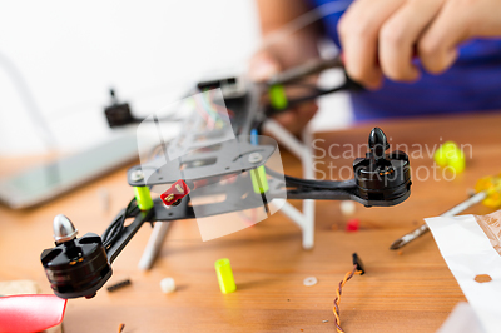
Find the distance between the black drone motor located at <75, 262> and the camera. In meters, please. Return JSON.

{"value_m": 0.212}

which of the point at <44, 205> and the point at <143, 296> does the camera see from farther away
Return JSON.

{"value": "point at <44, 205>"}

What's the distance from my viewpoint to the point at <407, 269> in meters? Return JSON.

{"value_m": 0.262}

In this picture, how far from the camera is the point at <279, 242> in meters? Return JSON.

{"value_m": 0.305}

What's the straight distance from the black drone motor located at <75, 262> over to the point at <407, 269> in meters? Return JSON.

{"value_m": 0.157}

